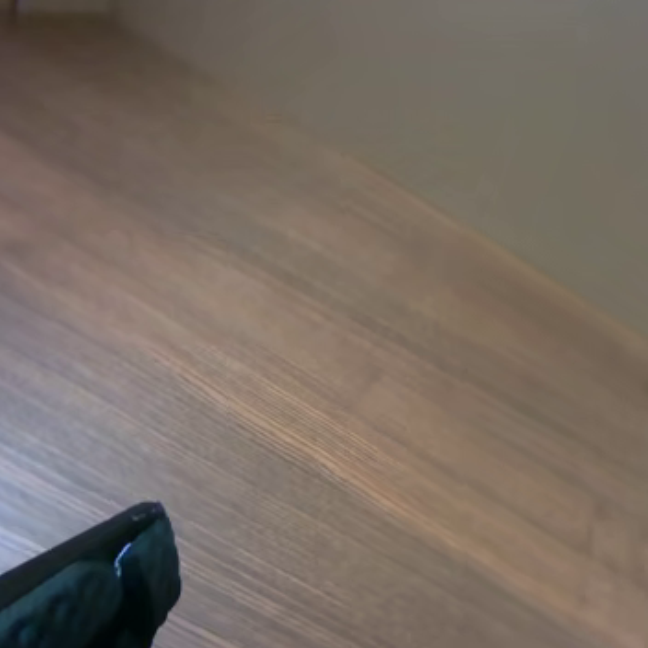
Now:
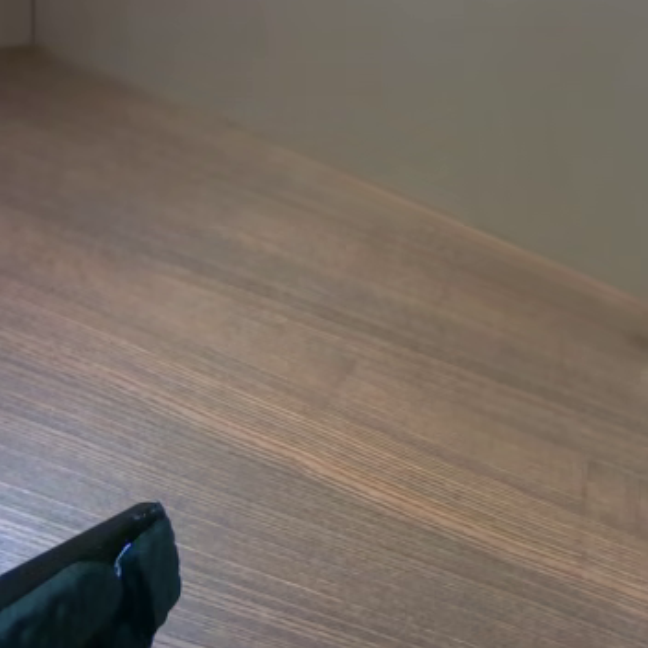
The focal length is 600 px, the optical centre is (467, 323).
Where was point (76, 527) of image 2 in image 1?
[97, 494]
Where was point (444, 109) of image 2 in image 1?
[497, 135]
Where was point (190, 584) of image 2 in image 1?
[201, 568]
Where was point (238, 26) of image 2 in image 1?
[310, 26]
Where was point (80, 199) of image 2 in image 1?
[136, 171]
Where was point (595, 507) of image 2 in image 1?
[599, 550]
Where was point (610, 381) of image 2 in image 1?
[624, 426]
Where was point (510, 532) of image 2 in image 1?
[514, 563]
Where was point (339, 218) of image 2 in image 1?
[380, 225]
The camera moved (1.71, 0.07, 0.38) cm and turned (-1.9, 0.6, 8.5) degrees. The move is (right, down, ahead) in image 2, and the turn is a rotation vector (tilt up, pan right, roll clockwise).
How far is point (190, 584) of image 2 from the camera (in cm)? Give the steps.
In image 1: (201, 568)
Lens distortion: small
With the camera's turn undone = (201, 568) rotated by (1.9, -0.6, -8.5) degrees = (235, 583)
Disparity in x = 235 - 190 = 45 px
Pixels from centre = 235 - 467 = -232 px
Depth = (focal length * move right - pixels from centre * move ahead) / disparity = (600 * 1.71 - (-232) * 0.38) / 45 = (1026 - (-88.16)) / 45 = 1114.16 / 45 = 24.8 cm
